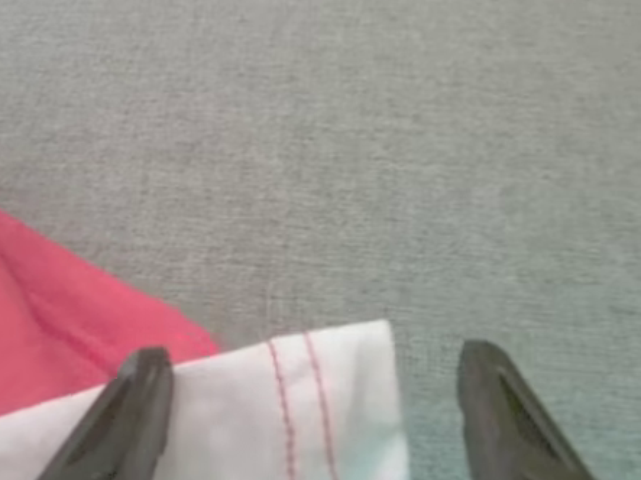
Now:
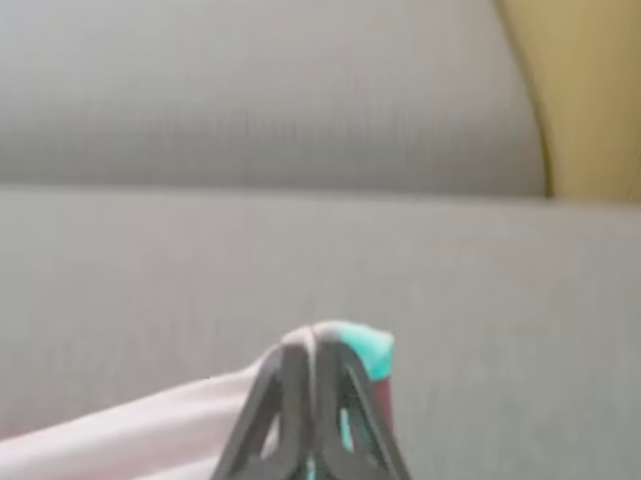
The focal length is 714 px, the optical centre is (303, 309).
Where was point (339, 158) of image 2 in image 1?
out of view
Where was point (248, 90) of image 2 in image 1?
out of view
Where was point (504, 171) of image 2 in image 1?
out of view
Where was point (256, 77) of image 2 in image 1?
out of view
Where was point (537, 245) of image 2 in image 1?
out of view
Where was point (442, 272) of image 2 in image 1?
out of view
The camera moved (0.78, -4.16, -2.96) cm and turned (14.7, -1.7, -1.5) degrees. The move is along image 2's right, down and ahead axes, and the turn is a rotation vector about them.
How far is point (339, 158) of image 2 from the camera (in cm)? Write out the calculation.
Same point in image 1: out of view, so can't triangulate
Estimated depth: about 52.3 cm
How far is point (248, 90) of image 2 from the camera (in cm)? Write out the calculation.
Same point in image 1: out of view, so can't triangulate
Estimated depth: about 53.9 cm
